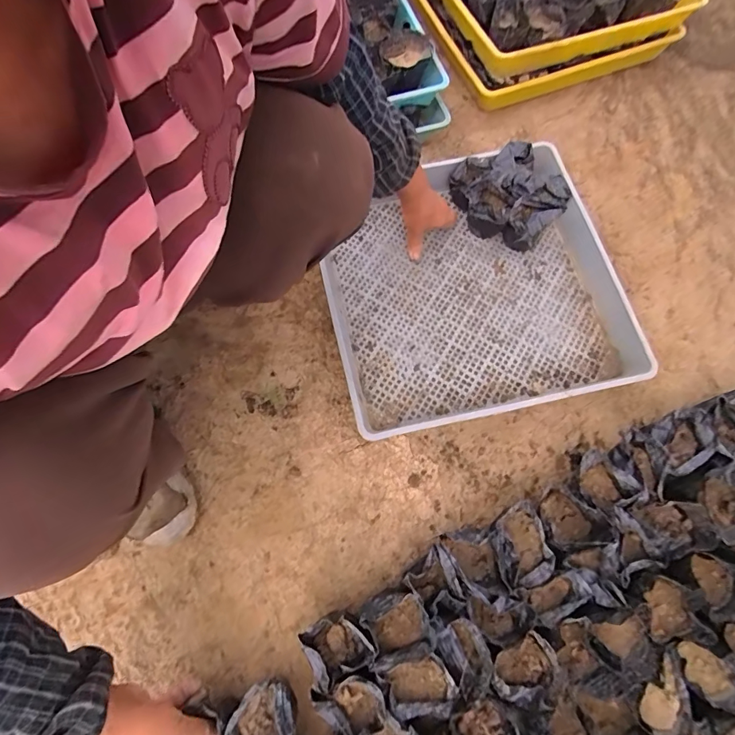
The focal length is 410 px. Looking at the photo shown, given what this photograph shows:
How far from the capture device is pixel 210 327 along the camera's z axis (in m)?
0.637

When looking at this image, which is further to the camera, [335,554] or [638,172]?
[638,172]

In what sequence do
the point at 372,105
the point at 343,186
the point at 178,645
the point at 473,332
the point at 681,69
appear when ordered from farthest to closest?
1. the point at 681,69
2. the point at 473,332
3. the point at 178,645
4. the point at 372,105
5. the point at 343,186

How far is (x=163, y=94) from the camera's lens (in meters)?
0.203

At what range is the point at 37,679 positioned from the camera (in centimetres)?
32.1

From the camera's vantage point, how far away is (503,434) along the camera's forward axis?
0.588 meters

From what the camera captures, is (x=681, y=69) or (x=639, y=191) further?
(x=681, y=69)

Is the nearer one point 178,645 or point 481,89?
point 178,645

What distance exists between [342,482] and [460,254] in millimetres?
414

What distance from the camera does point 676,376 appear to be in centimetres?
62.1

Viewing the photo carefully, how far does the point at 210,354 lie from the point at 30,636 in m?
0.377

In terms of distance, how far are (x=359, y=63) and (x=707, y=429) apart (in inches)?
23.33

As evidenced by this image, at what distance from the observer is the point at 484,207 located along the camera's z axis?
2.140ft

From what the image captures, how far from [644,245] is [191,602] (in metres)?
0.872

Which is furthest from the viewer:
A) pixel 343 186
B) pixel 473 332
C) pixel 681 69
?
pixel 681 69

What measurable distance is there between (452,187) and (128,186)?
59.6 centimetres

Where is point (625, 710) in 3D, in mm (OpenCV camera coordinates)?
(282, 374, 450)

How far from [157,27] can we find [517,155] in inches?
24.78

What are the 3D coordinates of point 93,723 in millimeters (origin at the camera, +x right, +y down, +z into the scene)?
(-220, 285, 331)

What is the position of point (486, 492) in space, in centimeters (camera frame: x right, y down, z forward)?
(16.2, 17.1, 56.2)

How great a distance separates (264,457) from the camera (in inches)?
22.57

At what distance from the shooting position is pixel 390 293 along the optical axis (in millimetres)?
658

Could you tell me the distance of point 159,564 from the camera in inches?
20.88
